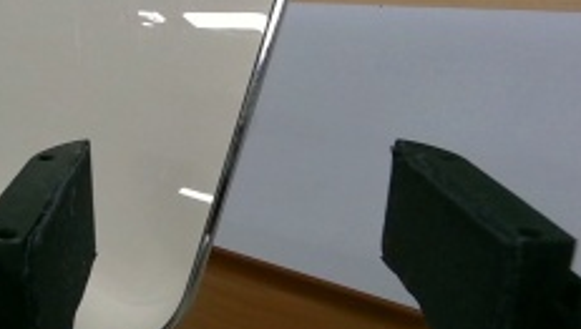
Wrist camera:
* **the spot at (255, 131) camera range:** 32.9 cm
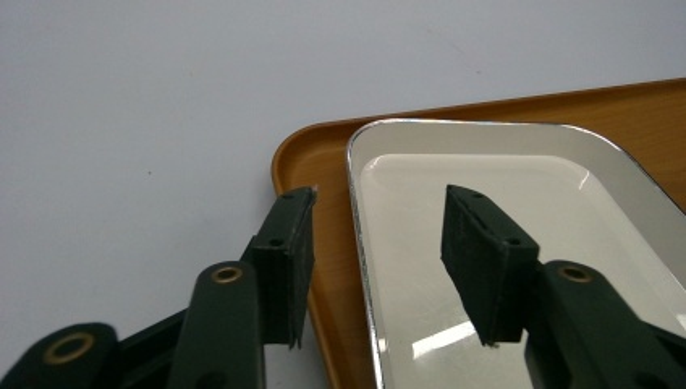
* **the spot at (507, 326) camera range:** 7.4 cm
